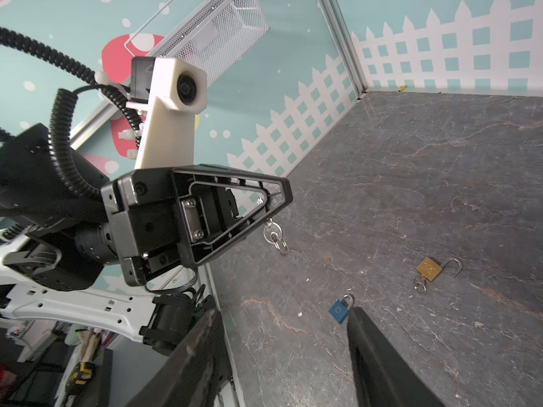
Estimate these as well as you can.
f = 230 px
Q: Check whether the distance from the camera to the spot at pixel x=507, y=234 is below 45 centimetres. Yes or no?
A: yes
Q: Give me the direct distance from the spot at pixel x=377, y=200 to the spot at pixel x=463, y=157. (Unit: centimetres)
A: Straight line: 16.2 centimetres.
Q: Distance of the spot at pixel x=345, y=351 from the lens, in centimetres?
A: Somewhere near 34.0 centimetres.
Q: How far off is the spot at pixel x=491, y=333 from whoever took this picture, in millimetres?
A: I'd say 254 millimetres.
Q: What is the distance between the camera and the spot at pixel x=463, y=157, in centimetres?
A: Roughly 38.9 centimetres.
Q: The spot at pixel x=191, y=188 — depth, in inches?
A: 6.2 inches, roughly.
